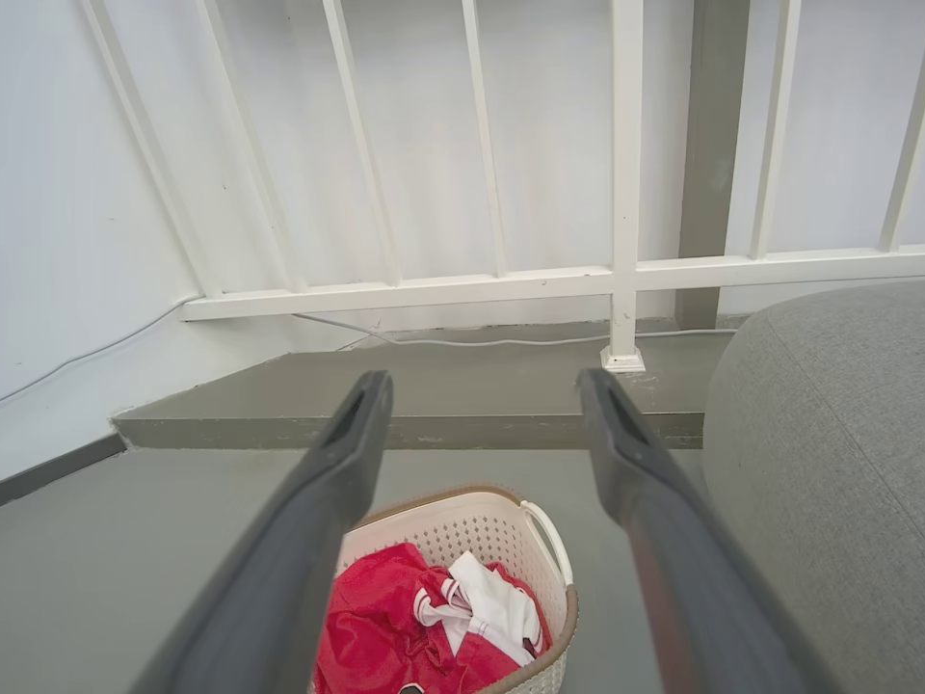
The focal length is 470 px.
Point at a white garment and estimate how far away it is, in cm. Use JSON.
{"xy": [491, 608], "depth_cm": 49.7}
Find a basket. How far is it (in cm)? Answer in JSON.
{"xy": [474, 519], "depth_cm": 57.5}
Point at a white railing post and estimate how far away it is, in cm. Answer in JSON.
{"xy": [620, 355], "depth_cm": 85.5}
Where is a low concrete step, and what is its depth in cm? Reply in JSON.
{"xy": [483, 396], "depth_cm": 85.0}
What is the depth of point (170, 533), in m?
0.764
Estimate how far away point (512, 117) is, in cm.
92.9
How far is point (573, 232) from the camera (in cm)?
101.9
